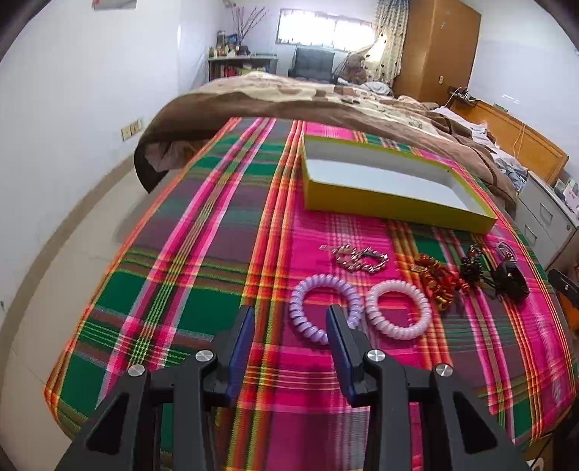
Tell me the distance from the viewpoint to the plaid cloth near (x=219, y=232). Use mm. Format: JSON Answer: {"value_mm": 201}
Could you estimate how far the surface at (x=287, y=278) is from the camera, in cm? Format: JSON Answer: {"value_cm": 17.3}
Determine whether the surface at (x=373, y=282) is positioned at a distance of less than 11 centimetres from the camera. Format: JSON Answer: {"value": false}
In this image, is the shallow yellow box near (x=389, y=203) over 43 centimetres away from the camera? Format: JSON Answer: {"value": false}
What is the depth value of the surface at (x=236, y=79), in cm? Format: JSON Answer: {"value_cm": 102.4}
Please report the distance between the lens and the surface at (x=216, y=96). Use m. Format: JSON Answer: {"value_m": 0.732}
